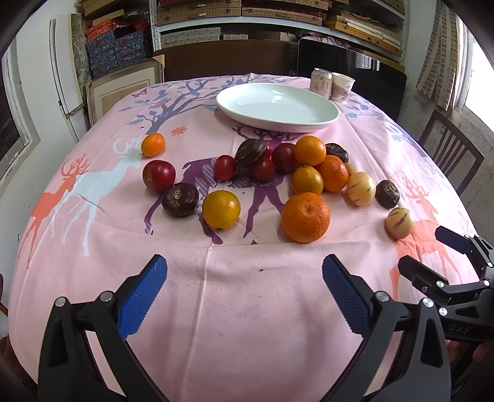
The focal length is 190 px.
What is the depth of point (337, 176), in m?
0.201
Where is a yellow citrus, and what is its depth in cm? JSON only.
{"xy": [221, 209], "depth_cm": 17.0}
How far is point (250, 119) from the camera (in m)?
0.277
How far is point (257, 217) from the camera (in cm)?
19.9
